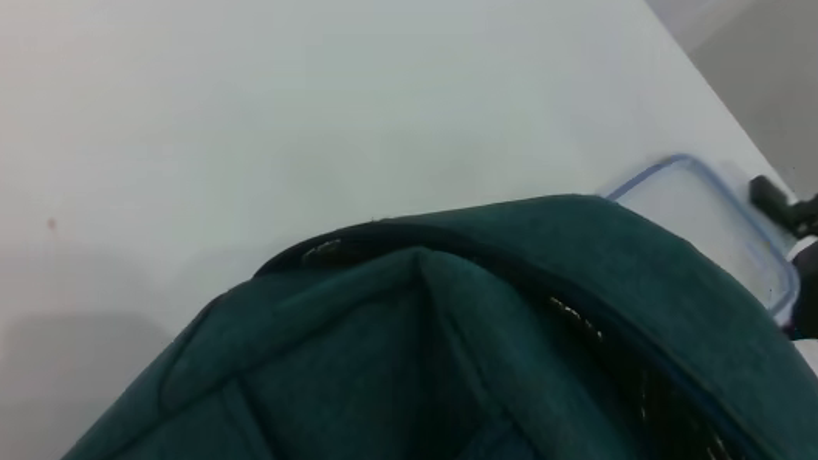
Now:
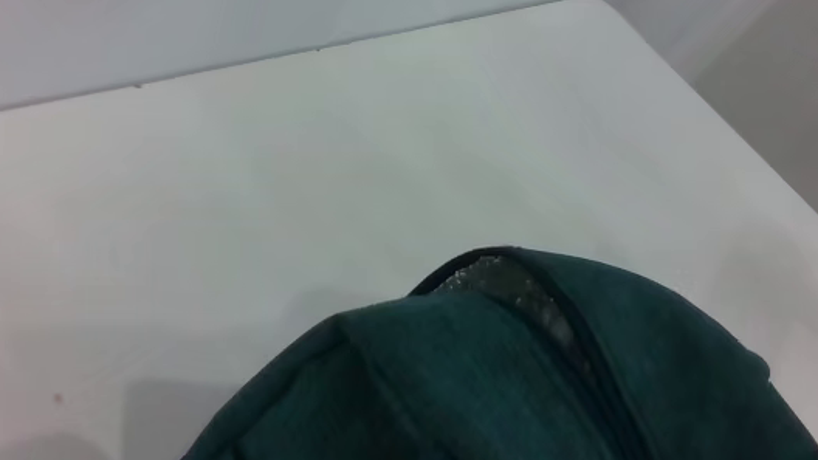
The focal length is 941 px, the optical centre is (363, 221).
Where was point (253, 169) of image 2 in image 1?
[252, 47]
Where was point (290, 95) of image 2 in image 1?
out of view
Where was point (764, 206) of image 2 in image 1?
[737, 171]
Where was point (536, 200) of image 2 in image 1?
[523, 126]
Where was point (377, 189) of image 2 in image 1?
[371, 88]
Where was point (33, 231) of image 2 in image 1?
[31, 63]
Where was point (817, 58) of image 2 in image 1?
[798, 56]
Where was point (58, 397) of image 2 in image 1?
[44, 221]
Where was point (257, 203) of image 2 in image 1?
[254, 79]
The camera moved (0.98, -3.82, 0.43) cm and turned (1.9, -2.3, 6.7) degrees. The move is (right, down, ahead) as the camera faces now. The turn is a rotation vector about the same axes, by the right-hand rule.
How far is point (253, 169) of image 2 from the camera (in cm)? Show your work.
Match in image 1: (252, 47)
Lens distortion: small
With the camera's turn undone = (252, 47) rotated by (-1.9, 2.3, -6.7) degrees = (273, 91)
Disparity in y = 91 - 169 = -78 px
Pixels from centre = 91 - 221 = -130 px
Depth = (focal length × move down - pixels from centre × move ahead) / disparity = (941 × (-3.82) - (-130) × 0.43) / (-78) = (-3594.62 - (-55.9)) / (-78) = -3538.72 / (-78) = 45.4 cm
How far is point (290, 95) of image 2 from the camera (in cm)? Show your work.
Match in image 1: out of view, so can't triangulate
Depth ≈ 50.4 cm
